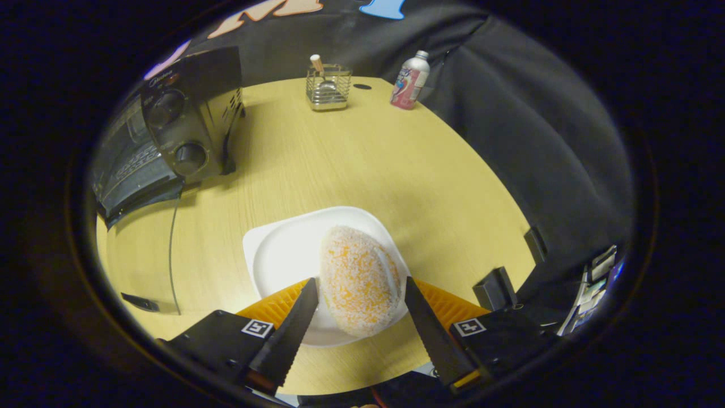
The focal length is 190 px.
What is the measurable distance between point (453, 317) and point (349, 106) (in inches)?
17.20

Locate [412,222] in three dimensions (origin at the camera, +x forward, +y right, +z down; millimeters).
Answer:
(221, 55, 15)

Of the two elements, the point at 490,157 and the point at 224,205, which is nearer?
the point at 224,205

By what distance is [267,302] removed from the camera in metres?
0.095

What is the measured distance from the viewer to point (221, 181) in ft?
0.632

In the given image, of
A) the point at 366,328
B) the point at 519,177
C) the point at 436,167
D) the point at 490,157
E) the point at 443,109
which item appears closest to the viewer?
the point at 366,328

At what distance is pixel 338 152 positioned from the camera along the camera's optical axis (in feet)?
0.851

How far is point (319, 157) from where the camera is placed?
0.246m

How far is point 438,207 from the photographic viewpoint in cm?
24.3

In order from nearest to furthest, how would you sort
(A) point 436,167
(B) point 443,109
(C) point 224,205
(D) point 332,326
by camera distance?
(D) point 332,326, (C) point 224,205, (A) point 436,167, (B) point 443,109

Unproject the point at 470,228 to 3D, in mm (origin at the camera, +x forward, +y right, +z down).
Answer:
(236, 148, 28)

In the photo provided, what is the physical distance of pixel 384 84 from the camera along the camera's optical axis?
50.7cm

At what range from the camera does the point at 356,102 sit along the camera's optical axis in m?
0.369

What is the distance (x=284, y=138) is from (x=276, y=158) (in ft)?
0.182

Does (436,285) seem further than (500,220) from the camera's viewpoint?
No

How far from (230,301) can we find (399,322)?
0.174 metres

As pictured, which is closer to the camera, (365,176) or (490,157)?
(365,176)

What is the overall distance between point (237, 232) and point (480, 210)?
1.113ft

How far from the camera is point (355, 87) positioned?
0.434 m

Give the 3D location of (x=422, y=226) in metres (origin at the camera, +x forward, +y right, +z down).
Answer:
(0.220, 0.068, 0.022)

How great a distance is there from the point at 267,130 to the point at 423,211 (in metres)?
0.298

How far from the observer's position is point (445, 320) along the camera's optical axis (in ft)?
0.253

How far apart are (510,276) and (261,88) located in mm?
788
